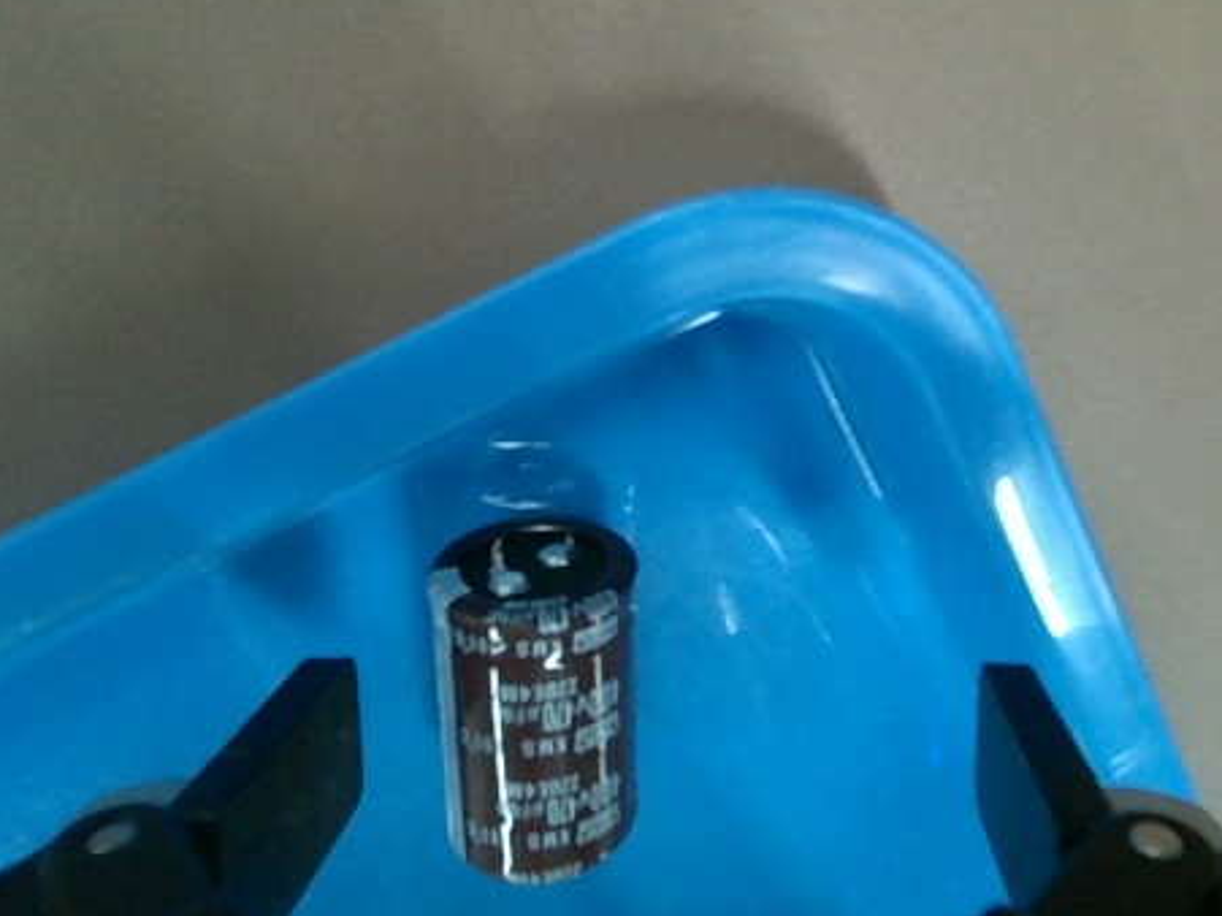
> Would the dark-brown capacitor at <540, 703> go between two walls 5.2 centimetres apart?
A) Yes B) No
A
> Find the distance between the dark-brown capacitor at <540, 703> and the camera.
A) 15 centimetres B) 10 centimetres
A
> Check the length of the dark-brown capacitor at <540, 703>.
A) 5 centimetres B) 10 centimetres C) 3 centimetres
A
